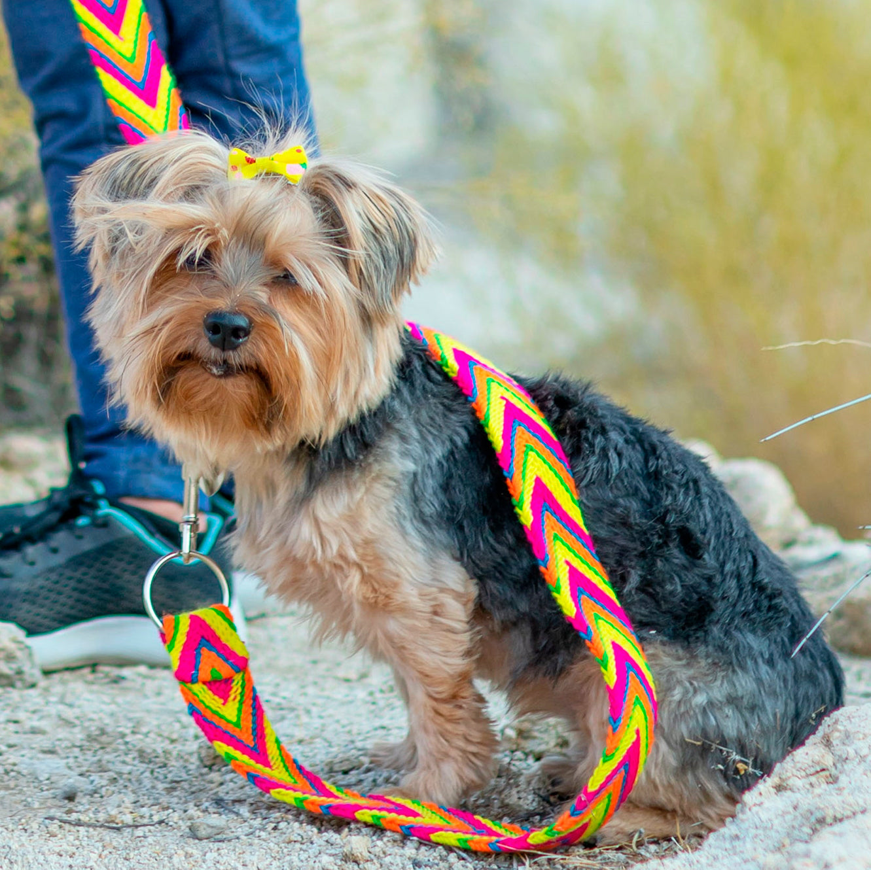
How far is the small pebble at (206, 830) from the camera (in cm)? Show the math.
Endpoints: (189, 830), (228, 827)
True size ≈ 10.2 cm
Size in the image = √((228 − 189)² + (830 − 827)²) = 39 px
Focal length ≈ 970 px
Distance from the camera = focal length × true size ÷ size in the image = 970 × 10.2 ÷ 39 = 253.7 cm
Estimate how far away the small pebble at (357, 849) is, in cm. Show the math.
Endpoints: (358, 835), (358, 864)
True size ≈ 7.2 cm
Size in the image = 864 − 835 = 29 px
Distance from the camera = focal length × true size ÷ size in the image = 970 × 7.2 ÷ 29 = 240.8 cm
